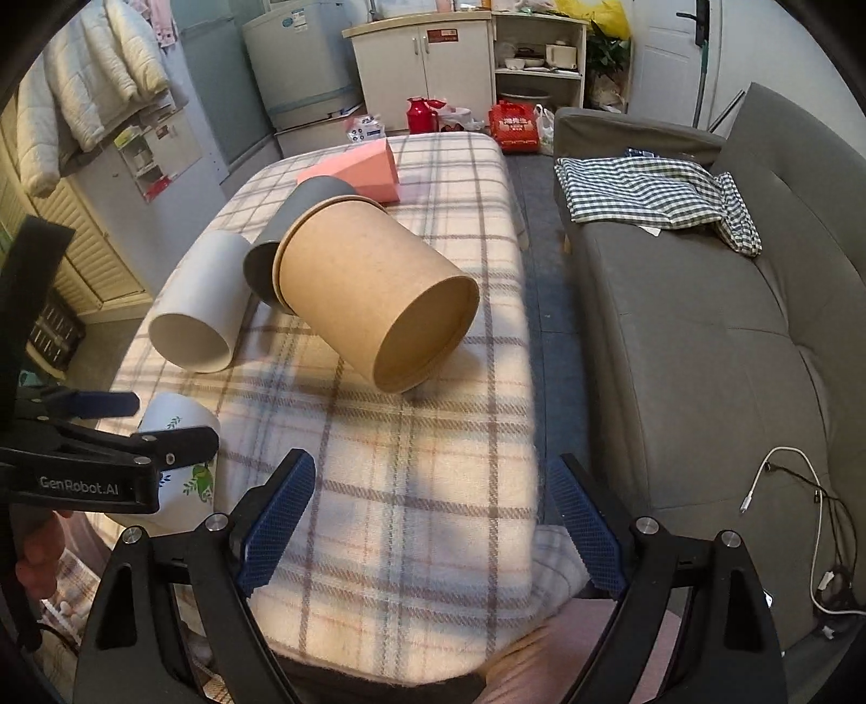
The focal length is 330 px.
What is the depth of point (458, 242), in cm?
26.1
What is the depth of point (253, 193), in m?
0.394
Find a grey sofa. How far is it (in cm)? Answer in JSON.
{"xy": [704, 336], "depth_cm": 41.4}
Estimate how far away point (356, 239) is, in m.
0.151
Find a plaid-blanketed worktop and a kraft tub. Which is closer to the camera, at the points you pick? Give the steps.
Plaid-blanketed worktop: at (412, 488), depth ~ 16.2 cm
Kraft tub: at (368, 293), depth ~ 14.0 cm
Compare the depths: 14.0 < 16.2
Closer: kraft tub
